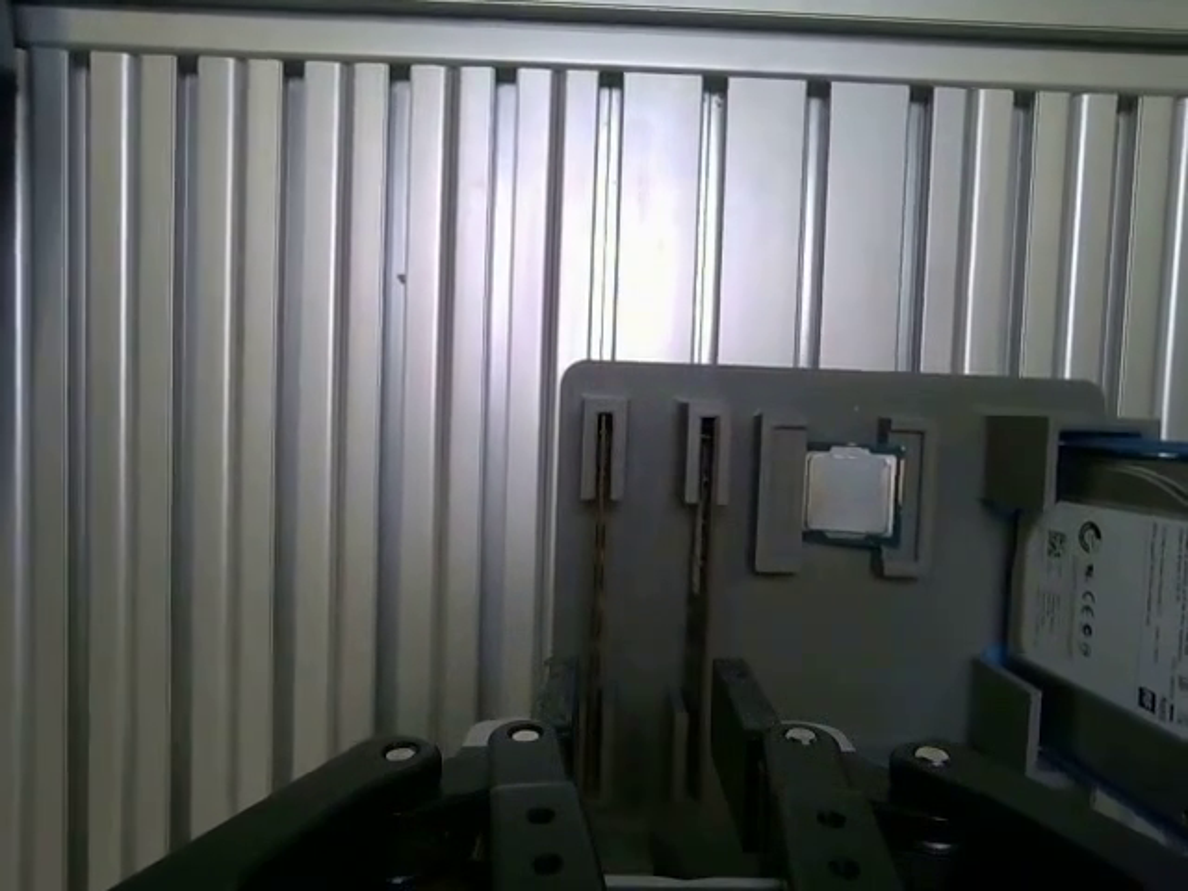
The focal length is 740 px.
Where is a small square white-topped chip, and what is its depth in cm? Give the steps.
Position in the image: (851, 481)
Endpoints: (806, 491), (895, 491)
Apparent size = 895 - 806 = 89 px
Real size ~ 3.1 cm
Depth = focal length * real size / apparent size = 740 * 3.1 / 89 = 25.8 cm
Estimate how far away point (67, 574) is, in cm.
27.9
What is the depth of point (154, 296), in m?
0.274
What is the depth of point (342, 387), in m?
0.277
